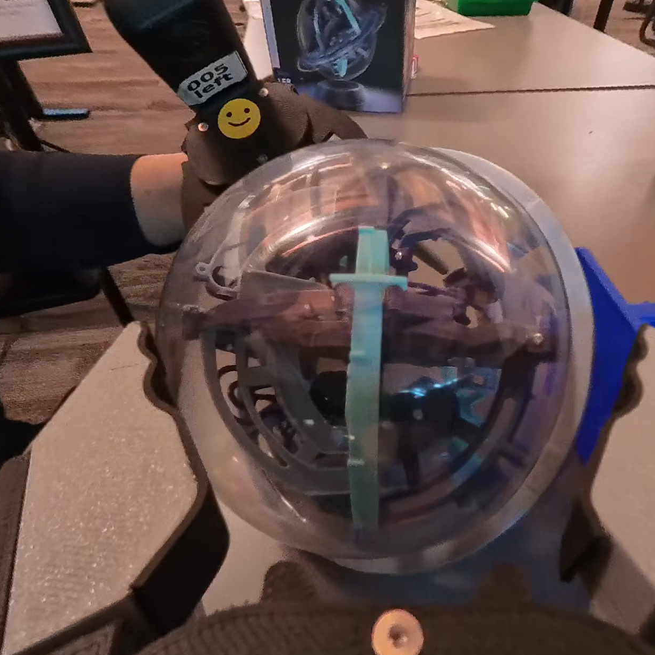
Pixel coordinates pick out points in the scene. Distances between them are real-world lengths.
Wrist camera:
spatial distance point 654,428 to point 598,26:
392.0cm
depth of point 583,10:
382.6cm
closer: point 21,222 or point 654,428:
point 654,428
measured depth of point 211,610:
18.8cm
